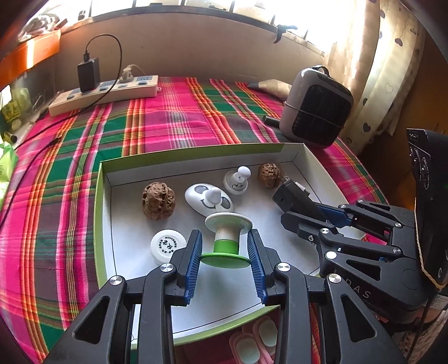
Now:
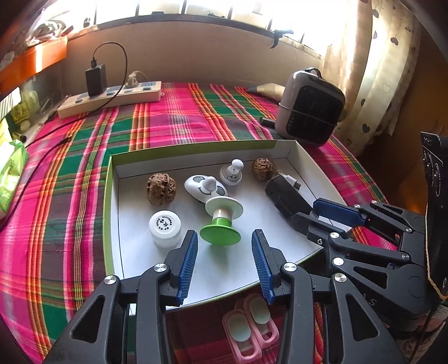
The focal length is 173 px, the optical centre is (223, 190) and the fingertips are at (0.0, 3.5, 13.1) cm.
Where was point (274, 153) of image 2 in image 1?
[281, 157]
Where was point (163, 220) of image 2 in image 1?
[167, 241]
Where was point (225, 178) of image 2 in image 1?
[229, 187]
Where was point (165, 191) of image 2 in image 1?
[163, 204]
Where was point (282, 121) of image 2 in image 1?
[287, 121]
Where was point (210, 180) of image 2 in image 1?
[214, 192]
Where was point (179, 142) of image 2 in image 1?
[178, 144]
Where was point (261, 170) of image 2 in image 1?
[268, 178]
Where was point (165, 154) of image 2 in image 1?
[162, 159]
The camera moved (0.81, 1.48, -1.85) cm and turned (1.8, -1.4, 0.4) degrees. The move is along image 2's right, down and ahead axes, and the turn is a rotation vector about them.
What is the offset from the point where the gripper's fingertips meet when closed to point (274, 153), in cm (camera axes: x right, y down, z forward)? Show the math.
Same point in image 1: (281, 157)
Lens distortion: too large to triangulate
Depth ~ 23.4 cm
Right of the camera ~ 7.2 cm
Down from the camera ~ -5.3 cm
From the fingertips = (right, down, depth) - fingertips = (7.2, -5.3, 23.4) - (0.0, 3.5, 13.1) = (7.2, -8.8, 10.3) cm
Between the fingers? no
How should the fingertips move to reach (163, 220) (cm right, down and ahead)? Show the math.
Same point in image 1: (167, 241)
Lens distortion: small
Without the rotation = (167, 241) rotated by (-1.8, 1.4, -0.4) degrees = (171, 247)
Disparity in y = 247 - 220 = 27 px
Pixels from centre = 247 - 190 = 57 px
Depth = (focal length * move down - pixels from centre * move ahead) / disparity = (173 * 1.48 - 57 * (-1.85)) / 27 = (256.04 - (-105.45)) / 27 = 361.49 / 27 = 13.4 cm
Right of the camera ~ -4.9 cm
Down from the camera ~ 2.4 cm
From the fingertips = (right, down, depth) - fingertips = (-4.9, 2.4, 13.4) - (0.0, 3.5, 13.1) = (-4.9, -1.1, 0.3) cm
Between the fingers? maybe
